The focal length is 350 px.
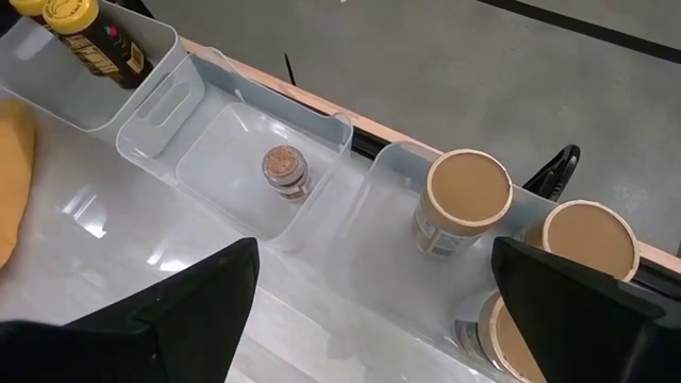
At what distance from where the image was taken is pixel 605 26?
1.399 m

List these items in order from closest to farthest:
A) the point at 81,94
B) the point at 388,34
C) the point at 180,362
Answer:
the point at 180,362, the point at 81,94, the point at 388,34

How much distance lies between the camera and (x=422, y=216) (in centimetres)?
27.9

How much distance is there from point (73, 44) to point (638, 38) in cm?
182.3

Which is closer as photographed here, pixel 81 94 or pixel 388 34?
pixel 81 94

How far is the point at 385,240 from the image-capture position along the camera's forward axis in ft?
1.140

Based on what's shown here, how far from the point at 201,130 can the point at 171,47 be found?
9.6 centimetres

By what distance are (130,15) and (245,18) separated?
1.366 meters

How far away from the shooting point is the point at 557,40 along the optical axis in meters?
1.394

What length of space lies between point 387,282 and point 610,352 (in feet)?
0.899

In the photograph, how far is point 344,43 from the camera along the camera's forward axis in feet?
4.861

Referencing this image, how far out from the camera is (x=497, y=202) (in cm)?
23.7

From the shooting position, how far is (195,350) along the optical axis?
0.070m

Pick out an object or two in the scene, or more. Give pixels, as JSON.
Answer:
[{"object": "tiny clear-greyish jar", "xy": [284, 169]}, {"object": "clear bin", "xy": [202, 79]}]

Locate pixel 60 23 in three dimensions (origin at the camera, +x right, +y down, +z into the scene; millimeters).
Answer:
(-291, -172, 347)

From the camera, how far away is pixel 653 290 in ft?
1.001

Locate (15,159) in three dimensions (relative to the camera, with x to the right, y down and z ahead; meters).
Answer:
(-0.383, -0.040, 0.396)

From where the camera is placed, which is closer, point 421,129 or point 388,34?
point 421,129
